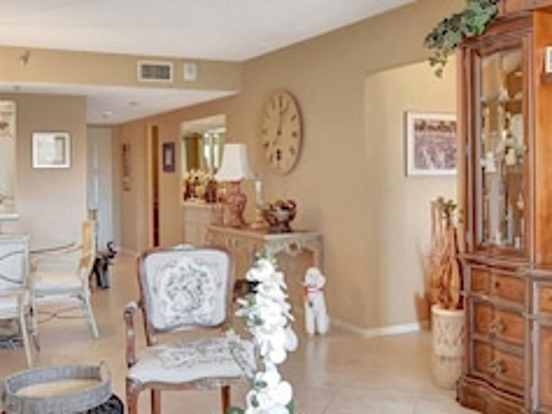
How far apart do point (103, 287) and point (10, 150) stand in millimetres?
1867

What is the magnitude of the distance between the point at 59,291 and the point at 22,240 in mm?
677

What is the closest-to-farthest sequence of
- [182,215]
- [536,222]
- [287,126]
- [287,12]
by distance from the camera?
1. [536,222]
2. [287,12]
3. [287,126]
4. [182,215]

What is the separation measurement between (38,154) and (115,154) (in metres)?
4.64

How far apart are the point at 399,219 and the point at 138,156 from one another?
6.50m

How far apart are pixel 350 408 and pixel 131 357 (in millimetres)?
1329

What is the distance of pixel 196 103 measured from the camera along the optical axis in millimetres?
8242

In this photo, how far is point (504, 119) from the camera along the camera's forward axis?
3621mm

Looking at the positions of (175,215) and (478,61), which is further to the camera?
(175,215)

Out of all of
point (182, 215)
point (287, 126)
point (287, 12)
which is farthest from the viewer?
point (182, 215)

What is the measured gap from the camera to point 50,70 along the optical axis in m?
6.19

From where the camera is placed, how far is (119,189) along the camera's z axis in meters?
11.9

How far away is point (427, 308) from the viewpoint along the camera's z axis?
569cm

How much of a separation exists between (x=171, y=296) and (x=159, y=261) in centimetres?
19

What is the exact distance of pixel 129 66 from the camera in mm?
6508

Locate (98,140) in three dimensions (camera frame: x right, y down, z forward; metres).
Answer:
(-3.04, -1.17, 11.96)

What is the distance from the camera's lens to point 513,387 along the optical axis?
353 centimetres

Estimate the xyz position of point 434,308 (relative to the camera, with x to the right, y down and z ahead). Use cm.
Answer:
(97, 61, 424)

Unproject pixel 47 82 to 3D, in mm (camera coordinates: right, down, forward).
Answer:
(-2054, -1135, 6243)

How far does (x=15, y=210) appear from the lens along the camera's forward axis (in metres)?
7.26

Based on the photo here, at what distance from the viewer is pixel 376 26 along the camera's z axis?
5.08m

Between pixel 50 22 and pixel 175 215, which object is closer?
pixel 50 22

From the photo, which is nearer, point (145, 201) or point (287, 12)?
point (287, 12)
